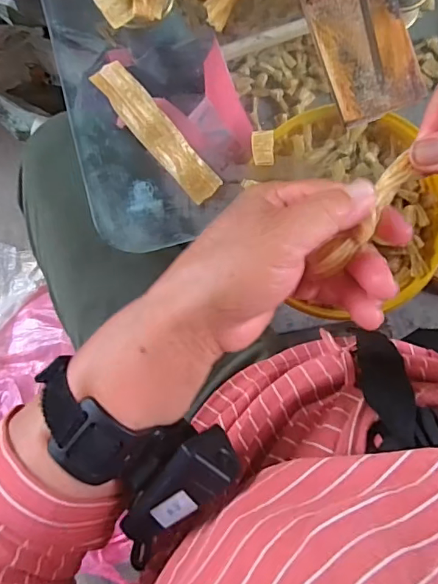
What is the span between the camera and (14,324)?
0.757m

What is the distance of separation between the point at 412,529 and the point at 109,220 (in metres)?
0.277

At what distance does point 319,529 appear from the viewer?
204mm

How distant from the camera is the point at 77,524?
261 mm

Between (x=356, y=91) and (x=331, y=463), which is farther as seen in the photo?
(x=356, y=91)

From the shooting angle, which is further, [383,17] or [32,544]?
[383,17]

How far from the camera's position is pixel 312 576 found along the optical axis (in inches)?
7.31

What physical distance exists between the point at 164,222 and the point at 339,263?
0.162m

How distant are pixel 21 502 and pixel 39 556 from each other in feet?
0.103

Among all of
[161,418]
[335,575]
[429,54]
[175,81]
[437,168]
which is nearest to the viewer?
[335,575]

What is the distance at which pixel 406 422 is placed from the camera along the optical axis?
0.267 metres

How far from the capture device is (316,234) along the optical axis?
22.0 centimetres

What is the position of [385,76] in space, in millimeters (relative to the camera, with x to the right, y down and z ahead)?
(117, -151, 321)

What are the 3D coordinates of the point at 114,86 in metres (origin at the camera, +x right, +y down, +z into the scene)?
(-0.079, -0.157, 0.362)

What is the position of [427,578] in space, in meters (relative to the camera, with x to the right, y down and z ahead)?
(0.078, 0.106, 0.184)

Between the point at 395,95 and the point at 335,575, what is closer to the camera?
the point at 335,575

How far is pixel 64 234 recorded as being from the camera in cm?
40.2

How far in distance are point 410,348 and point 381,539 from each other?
23.8cm

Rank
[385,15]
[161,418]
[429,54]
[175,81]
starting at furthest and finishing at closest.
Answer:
1. [429,54]
2. [175,81]
3. [385,15]
4. [161,418]

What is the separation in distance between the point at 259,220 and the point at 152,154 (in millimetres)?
170

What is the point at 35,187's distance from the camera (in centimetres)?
40.8

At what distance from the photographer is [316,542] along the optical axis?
0.199m

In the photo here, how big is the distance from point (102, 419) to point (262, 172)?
1.329 feet
